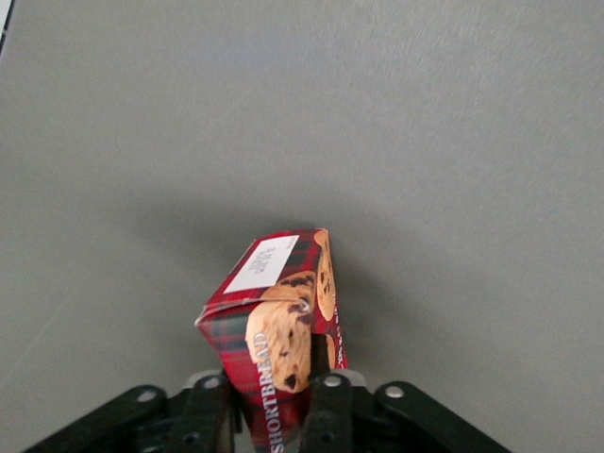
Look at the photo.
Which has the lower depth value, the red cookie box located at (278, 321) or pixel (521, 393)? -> The red cookie box located at (278, 321).
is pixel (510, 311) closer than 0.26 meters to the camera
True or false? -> True.
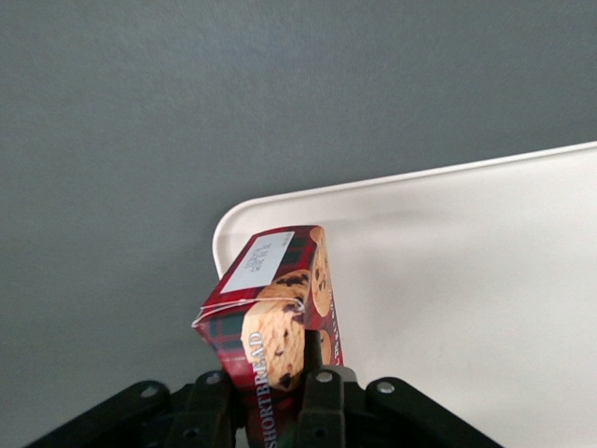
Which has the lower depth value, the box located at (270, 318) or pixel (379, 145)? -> The box located at (270, 318).
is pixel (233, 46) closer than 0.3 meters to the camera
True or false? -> True.
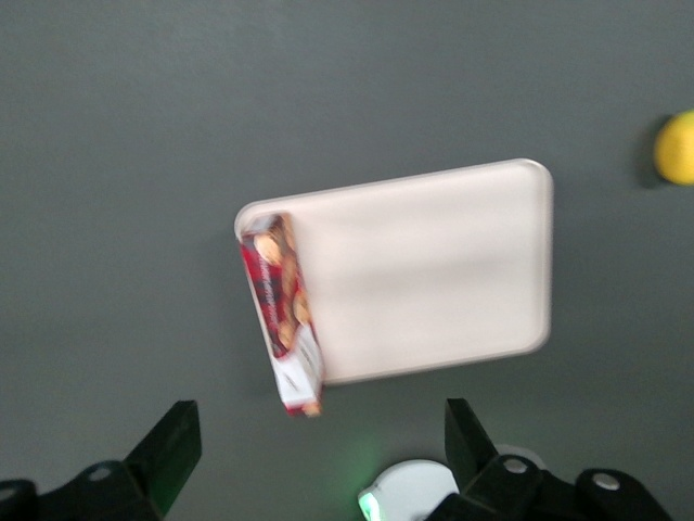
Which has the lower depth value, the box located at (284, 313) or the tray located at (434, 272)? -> The box.
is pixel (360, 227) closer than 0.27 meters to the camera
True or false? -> False.
